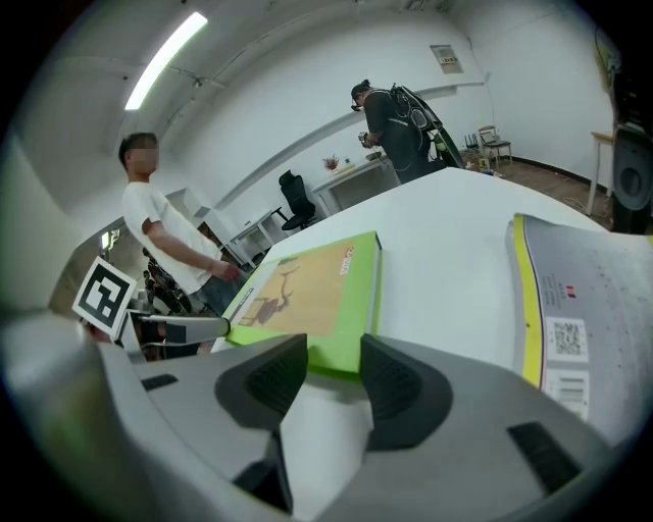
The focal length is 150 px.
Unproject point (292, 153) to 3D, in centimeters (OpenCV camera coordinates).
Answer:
(-66.7, -173.5, 216.4)

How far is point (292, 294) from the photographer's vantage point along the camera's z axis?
7.13 inches

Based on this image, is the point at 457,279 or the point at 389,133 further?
the point at 389,133

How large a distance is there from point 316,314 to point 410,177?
1355mm

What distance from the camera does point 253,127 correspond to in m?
1.816

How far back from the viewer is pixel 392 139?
3.094ft

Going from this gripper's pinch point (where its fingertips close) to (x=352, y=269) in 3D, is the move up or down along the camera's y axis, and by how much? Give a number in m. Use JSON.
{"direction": "up", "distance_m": 0.042}

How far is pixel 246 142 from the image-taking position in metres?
1.938

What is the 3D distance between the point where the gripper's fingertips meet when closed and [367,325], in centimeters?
3.4

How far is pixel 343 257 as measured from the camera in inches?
7.59

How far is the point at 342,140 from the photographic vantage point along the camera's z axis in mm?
2050

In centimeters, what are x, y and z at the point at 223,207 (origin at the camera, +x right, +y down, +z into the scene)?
(-221.9, -106.6, 264.4)

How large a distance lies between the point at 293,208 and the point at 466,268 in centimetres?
266.8

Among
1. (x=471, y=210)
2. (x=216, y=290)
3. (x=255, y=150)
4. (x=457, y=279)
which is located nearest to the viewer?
(x=457, y=279)

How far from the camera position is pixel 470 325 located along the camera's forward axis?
0.285 feet

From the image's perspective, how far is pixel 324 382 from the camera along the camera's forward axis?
10.8cm

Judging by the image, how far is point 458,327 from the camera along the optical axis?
91 mm

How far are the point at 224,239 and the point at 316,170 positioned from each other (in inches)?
96.39

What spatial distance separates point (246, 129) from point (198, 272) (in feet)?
8.376

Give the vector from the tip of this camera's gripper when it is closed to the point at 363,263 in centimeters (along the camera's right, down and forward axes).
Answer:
(4.1, -4.9, 6.0)

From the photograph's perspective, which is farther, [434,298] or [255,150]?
[255,150]

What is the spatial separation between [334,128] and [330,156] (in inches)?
17.35

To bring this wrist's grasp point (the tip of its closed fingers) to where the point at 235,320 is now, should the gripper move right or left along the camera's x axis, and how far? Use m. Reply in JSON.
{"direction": "left", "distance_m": 0.133}

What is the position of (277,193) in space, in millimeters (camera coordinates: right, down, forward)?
(-1012, -1201, 2542)

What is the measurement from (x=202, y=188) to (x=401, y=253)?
3.660 metres

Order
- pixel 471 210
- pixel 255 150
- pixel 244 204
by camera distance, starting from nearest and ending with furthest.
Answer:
1. pixel 471 210
2. pixel 255 150
3. pixel 244 204
